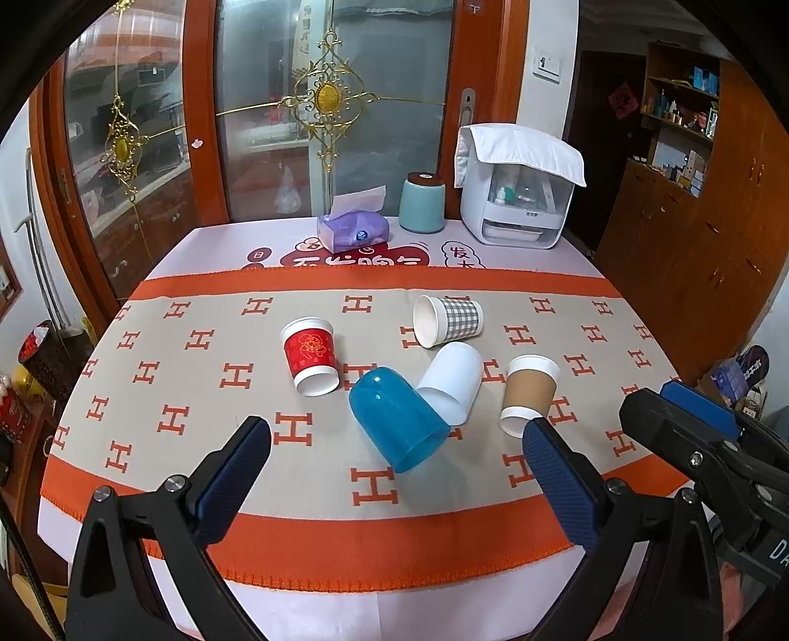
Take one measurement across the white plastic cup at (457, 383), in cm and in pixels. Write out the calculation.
Physical size ≈ 6.7 cm
Edges: (428, 366), (476, 395)
Size in the image = sqrt((476 - 428)^2 + (395 - 366)^2) = 56 px
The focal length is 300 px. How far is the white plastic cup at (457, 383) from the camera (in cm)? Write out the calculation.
Depth = focal length * physical size / size in the image = 300 * 6.7 / 56 = 35.9 cm
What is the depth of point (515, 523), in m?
0.262
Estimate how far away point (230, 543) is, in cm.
22.3
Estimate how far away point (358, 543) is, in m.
0.246
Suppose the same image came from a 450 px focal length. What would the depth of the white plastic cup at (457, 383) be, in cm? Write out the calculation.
Depth = focal length * physical size / size in the image = 450 * 6.7 / 56 = 53.8 cm
